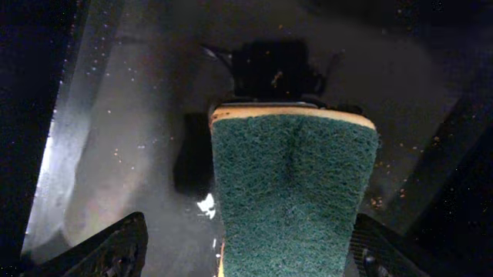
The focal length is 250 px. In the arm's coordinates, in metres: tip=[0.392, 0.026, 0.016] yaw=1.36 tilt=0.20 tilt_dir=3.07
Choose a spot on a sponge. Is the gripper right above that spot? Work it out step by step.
Sponge: at (295, 153)
Going straight down, the gripper lands at: (246, 227)
Offset right in the picture ~ 0.015 m
Offset up in the picture ~ 0.033 m
Picture right, in the arm's axes = (cos(yaw), sin(yaw)) = (cos(1.36), sin(1.36)) = (0.209, 0.978)
Picture up, in the arm's axes = (-sin(yaw), cos(yaw)) = (-0.978, 0.209)
Move = offset right * picture right + offset up * picture up = 0.015 * (0.209, 0.978) + 0.033 * (-0.978, 0.209) = (-0.029, 0.022) m
New position = tip + move = (0.392, 0.026) + (-0.029, 0.022) = (0.363, 0.048) m
Length of the move = sqrt((-0.029)**2 + 0.022**2) = 0.036 m
Lined up (within 0.02 m)? 0.036 >= 0.02, so no
